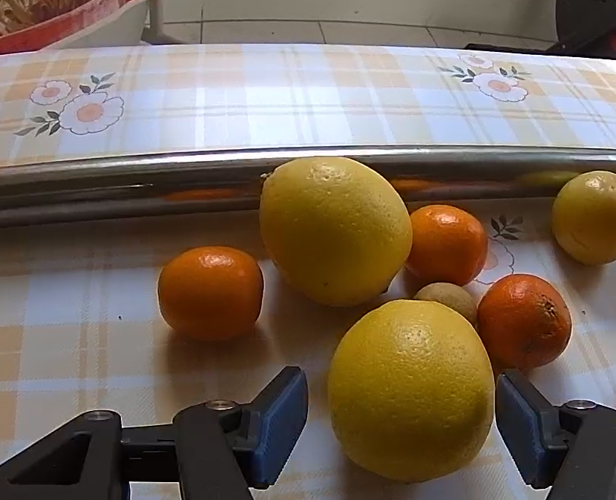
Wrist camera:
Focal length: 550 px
### What's nearer the camera in this picture, the spot at (x=501, y=106) or the spot at (x=12, y=127)?
The spot at (x=12, y=127) is nearer the lens.

### camera to the spot at (x=415, y=340) longer than camera to the spot at (x=574, y=6)?
no

### Is the spot at (x=546, y=103) or is the spot at (x=54, y=95) the farther one from the camera?
The spot at (x=546, y=103), it's more distant.

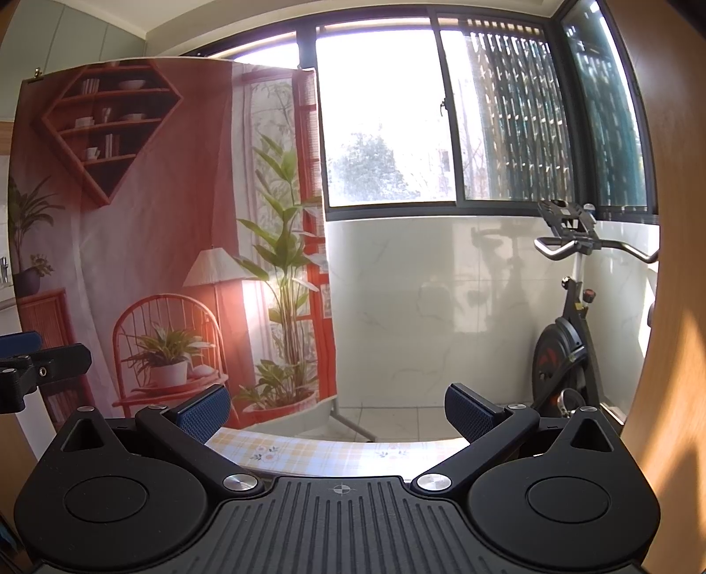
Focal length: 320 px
### What's nearer the camera in this picture, the spot at (x=430, y=290) or the spot at (x=151, y=104)?
The spot at (x=151, y=104) is nearer the lens.

### camera to the spot at (x=224, y=227) longer than camera to the spot at (x=386, y=155)?
no

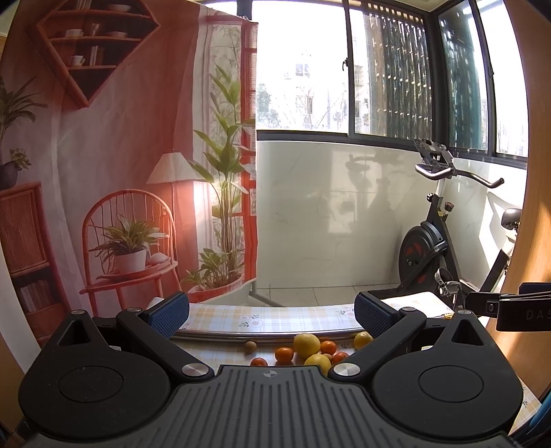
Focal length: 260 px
### What's nearer the camera in this picture, the spot at (x=245, y=258) or the spot at (x=270, y=251)?
The spot at (x=245, y=258) is nearer the lens.

### camera to the spot at (x=299, y=185) longer than camera to the spot at (x=439, y=151)?
yes

